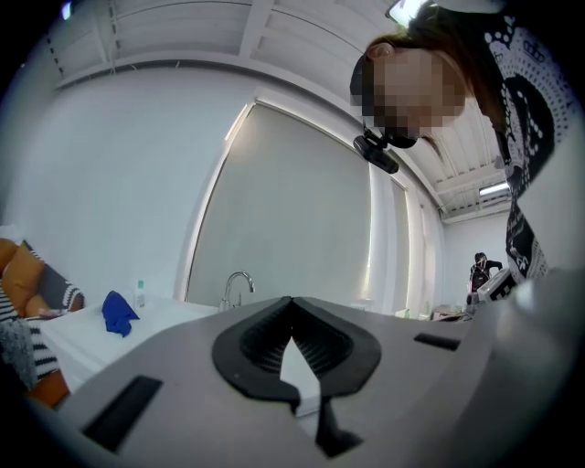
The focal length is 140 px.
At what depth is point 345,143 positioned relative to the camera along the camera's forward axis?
1421 millimetres

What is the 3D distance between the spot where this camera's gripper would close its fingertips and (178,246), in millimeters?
700

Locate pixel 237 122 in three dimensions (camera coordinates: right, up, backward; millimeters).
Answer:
(-415, 857, -865)

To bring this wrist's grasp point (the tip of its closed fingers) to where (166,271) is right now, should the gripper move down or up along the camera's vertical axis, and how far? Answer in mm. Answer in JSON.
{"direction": "down", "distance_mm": 128}

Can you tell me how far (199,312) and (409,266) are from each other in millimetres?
2549

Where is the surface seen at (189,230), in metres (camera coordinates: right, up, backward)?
(-0.527, 0.014, -0.629)

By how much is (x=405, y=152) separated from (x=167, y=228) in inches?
104.47

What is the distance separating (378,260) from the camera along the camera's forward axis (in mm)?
1262

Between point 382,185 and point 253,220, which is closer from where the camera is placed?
point 253,220

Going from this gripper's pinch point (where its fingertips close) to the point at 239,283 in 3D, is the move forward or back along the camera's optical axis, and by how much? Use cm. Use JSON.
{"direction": "forward", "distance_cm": 68.5}

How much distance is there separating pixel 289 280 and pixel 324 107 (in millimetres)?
1719

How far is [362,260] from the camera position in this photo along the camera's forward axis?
1277mm

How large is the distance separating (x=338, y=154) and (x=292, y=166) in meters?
0.648

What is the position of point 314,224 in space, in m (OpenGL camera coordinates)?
(0.189, 0.072, -1.081)

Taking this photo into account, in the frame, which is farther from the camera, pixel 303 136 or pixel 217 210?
pixel 303 136

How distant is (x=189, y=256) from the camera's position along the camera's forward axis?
0.689 m

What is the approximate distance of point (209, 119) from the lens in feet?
2.249

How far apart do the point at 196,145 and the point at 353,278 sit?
156.9 centimetres

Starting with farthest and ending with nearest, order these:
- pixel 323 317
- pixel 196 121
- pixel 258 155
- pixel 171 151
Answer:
pixel 258 155, pixel 196 121, pixel 171 151, pixel 323 317

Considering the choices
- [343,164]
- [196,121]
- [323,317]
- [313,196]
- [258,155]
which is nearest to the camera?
[323,317]

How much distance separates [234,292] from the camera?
2.543 ft

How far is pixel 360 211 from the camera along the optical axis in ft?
4.431

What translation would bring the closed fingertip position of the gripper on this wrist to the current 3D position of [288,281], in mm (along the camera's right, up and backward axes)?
(-26, -283, -820)

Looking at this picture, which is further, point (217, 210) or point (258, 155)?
point (258, 155)

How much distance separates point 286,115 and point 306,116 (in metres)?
0.213

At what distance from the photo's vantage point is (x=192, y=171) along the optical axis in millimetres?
619

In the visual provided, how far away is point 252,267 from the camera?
0.845m
